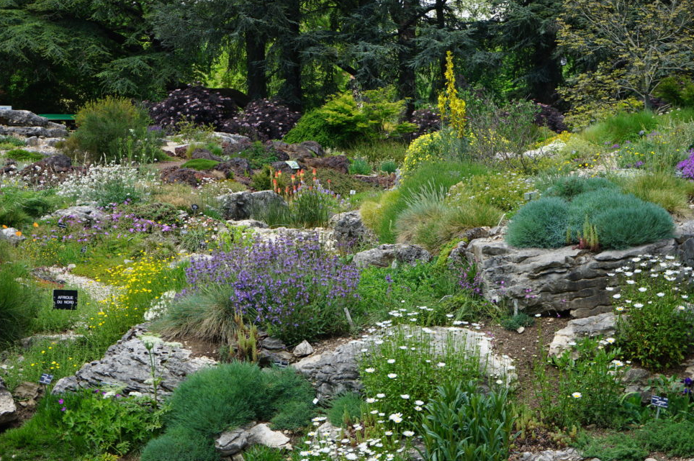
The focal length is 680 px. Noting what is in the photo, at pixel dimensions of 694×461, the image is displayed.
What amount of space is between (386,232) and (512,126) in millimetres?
2971

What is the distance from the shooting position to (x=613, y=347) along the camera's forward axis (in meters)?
4.84

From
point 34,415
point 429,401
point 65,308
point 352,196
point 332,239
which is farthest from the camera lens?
point 352,196

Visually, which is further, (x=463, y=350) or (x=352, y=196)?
(x=352, y=196)

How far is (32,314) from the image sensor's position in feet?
21.7

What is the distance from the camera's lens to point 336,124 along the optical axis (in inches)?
709

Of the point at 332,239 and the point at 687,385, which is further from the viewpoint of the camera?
the point at 332,239

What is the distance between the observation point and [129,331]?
606 centimetres

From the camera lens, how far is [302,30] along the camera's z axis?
31.1 meters

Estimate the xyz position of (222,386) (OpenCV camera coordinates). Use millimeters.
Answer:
(-859, 1081, 4700)

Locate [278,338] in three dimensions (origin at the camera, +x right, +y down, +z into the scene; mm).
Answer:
(-576, 905, 5692)

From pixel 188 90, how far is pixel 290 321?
54.6 ft

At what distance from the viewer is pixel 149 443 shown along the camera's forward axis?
4.46 metres

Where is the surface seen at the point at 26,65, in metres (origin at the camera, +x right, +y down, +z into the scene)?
(-11.37, -5.85, 24.07)

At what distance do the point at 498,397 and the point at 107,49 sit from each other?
23260mm

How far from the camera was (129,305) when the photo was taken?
262 inches

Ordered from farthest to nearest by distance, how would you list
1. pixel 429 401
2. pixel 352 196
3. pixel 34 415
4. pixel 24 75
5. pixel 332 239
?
pixel 24 75, pixel 352 196, pixel 332 239, pixel 34 415, pixel 429 401

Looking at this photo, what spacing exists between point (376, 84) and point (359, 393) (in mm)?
16720

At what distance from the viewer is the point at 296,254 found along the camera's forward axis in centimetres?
651

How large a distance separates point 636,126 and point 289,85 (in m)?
13.1

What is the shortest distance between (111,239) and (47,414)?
15.3ft

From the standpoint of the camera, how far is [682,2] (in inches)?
560
